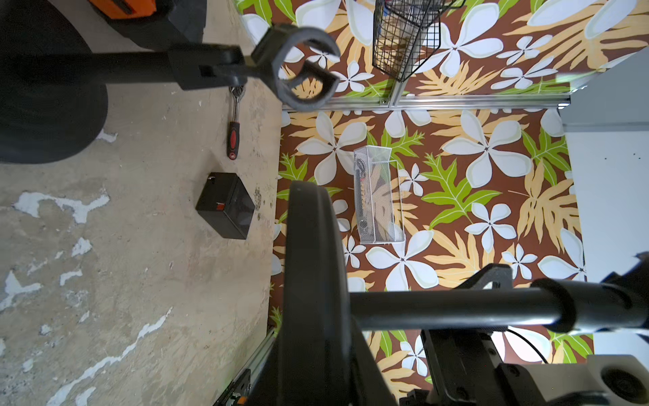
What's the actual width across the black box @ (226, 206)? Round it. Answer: Roughly 10 cm.
